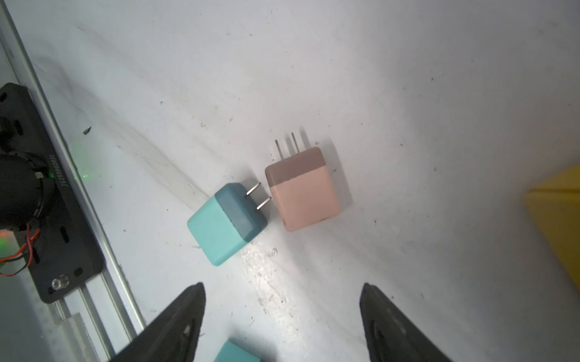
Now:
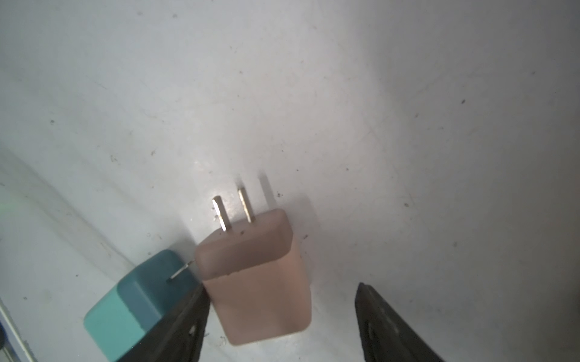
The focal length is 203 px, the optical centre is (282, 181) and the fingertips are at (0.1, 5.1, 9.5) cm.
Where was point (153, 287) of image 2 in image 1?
[238, 196]
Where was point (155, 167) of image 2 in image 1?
[231, 129]
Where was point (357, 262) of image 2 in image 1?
[370, 185]
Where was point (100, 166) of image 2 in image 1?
[193, 130]
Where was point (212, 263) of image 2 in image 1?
[277, 175]
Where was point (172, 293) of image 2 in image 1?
[248, 203]
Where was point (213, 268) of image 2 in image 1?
[278, 177]
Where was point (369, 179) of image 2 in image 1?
[376, 129]
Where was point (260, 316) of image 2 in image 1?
[308, 207]
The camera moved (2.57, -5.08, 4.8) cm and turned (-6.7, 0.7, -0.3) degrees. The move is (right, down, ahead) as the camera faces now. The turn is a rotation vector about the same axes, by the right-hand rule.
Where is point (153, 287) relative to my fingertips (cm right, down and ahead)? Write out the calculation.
In image 1: (238, 196)
Lens distortion: small
With the camera's turn undone = (238, 196) rotated by (6.7, -0.7, 0.3) degrees = (235, 172)
Parallax in y = 172 - 287 = -115 px
Pixels from centre = 172 - 181 = -9 px
Depth = (focal length * move down - pixels from centre * move ahead) / parallax = (203 * (-5.08) - (-9) * 4.8) / (-115) = (-1031.24 - (-43.2)) / (-115) = -988.04 / (-115) = 8.6 cm
Right of the camera ≈ -5.5 cm
Down from the camera ≈ 4.2 cm
From the fingertips = (right, down, depth) - fingertips = (-5.5, 4.2, 8.6) - (0.1, 5.1, 9.5) = (-5.6, -0.9, -0.9) cm
Is that point where the fingertips would close? no
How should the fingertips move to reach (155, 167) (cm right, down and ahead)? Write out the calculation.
In image 1: (231, 129)
Lens distortion: small
With the camera's turn undone = (231, 129) rotated by (6.7, -0.7, 0.3) degrees = (227, 102)
Parallax in x = 227 - 155 = 72 px
Pixels from centre = 227 - 282 = -55 px
Depth = (focal length * move right - pixels from centre * move ahead) / parallax = (203 * 2.57 - (-55) * 4.8) / 72 = (521.71 - (-264)) / 72 = 785.71 / 72 = 10.9 cm
Right of the camera = (x - centre x) * depth / focal length = (155 - 282) * 10.9 / 203 = -6.8 cm
Down from the camera = (y - centre y) * depth / focal length = (167 - 181) * 10.9 / 203 = -0.8 cm
From the fingertips = (right, down, depth) - fingertips = (-6.8, -0.8, 10.9) - (0.1, 5.1, 9.5) = (-6.9, -5.9, 1.4) cm
Is that point where the fingertips would close? no
